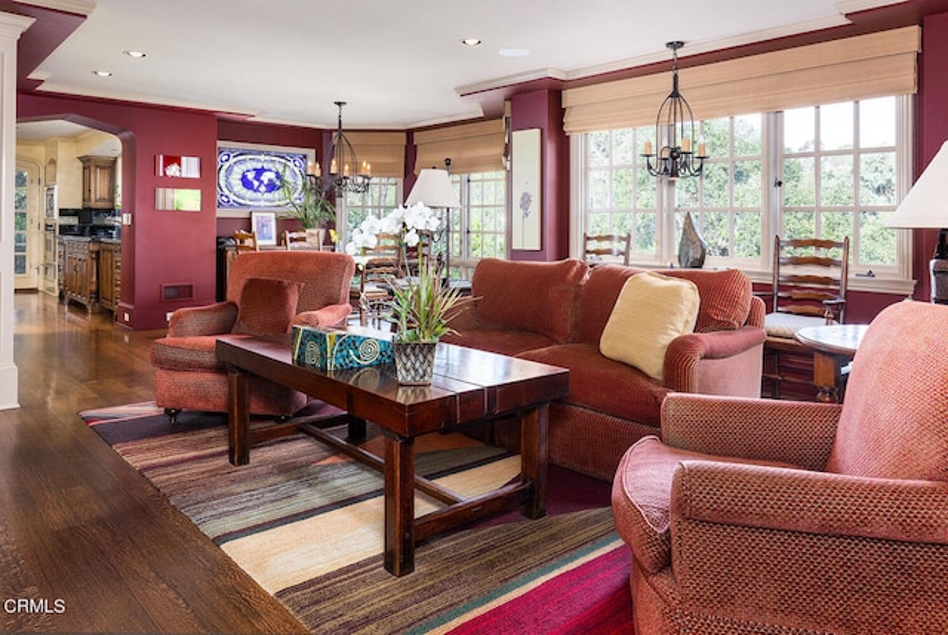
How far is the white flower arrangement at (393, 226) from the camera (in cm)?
225.8
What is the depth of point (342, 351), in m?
2.572
